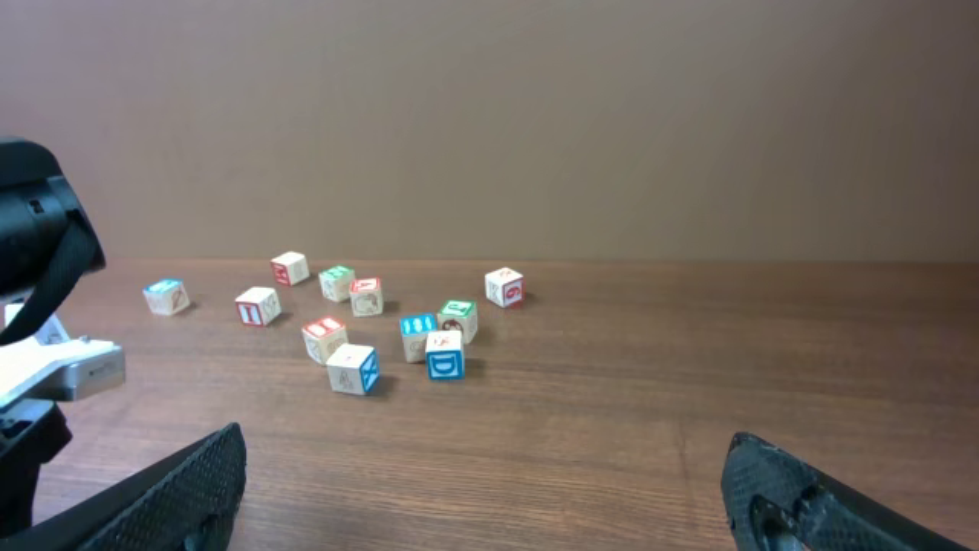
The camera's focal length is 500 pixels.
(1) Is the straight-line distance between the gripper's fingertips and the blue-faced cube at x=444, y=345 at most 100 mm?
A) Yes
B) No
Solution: B
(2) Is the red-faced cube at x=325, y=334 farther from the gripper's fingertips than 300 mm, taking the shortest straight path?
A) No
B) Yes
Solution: B
